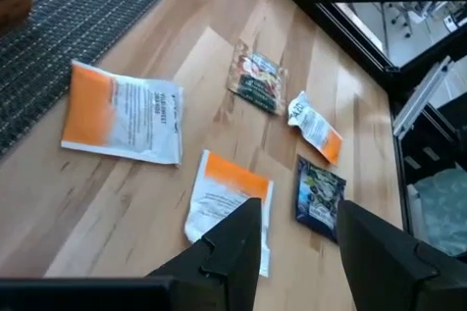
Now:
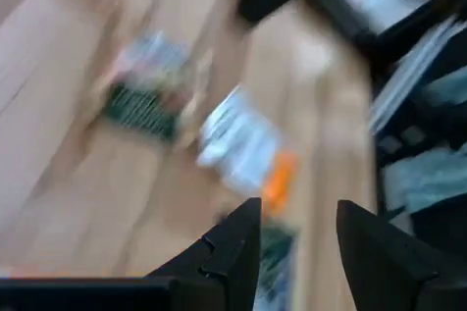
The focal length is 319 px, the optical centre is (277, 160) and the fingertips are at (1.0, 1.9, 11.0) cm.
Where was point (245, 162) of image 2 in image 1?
[311, 133]
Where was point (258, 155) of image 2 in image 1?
[318, 132]
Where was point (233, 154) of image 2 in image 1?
[305, 127]
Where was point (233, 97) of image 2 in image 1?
[301, 96]
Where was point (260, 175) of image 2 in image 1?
[320, 142]
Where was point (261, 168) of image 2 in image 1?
[320, 139]
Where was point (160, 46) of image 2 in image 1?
[263, 61]
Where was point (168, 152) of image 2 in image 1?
[270, 116]
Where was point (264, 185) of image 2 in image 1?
[323, 149]
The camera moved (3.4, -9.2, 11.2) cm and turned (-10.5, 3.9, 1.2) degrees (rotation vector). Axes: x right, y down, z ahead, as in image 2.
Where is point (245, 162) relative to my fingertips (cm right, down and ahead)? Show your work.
Match in image 1: (311, 133)
Lens distortion: small
Corrected for the turn = (311, 133) rotated by (10.5, -3.9, -1.2) degrees = (289, 72)
Parallax in y = 72 − 162 = -90 px
Pixels from centre = 72 − 160 = -88 px
Depth = (focal length × move down − pixels from centre × move ahead) ÷ parallax = (319 × (-9.2) − (-88) × 11.2) ÷ (-90) = (-2934.8 − (-985.6)) ÷ (-90) = -1949.2 ÷ (-90) = 21.7 cm
Right of the camera = (x − centre x) × depth ÷ focal length = (245 − 277) × 21.7 ÷ 319 = -2.2 cm
Down from the camera = (y − centre y) × depth ÷ focal length = (162 − 160) × 21.7 ÷ 319 = 0.1 cm
From the fingertips = (right, down, depth) − fingertips = (-2.2, 0.1, 21.7) − (1.0, 1.9, 11.0) = (-3.2, -1.8, 10.7) cm
Between the fingers? no
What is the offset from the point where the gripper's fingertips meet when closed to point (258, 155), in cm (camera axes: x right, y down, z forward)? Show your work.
Match in image 1: (318, 132)
Lens distortion: small
Corrected for the turn = (318, 132) rotated by (10.5, -3.9, -1.2) degrees = (296, 71)
Parallax in y = 71 − 155 = -84 px
Pixels from centre = 71 − 160 = -89 px
Depth = (focal length × move down − pixels from centre × move ahead) ÷ parallax = (319 × (-9.2) − (-89) × 11.2) ÷ (-84) = (-2934.8 − (-996.8)) ÷ (-84) = -1938 ÷ (-84) = 23.1 cm
Right of the camera = (x − centre x) × depth ÷ focal length = (258 − 277) × 23.1 ÷ 319 = -1.4 cm
Down from the camera = (y − centre y) × depth ÷ focal length = (155 − 160) × 23.1 ÷ 319 = -0.4 cm
From the fingertips = (right, down, depth) − fingertips = (-1.4, -0.4, 23.1) − (1.0, 1.9, 11.0) = (-2.4, -2.3, 12.1) cm
Between the fingers? no
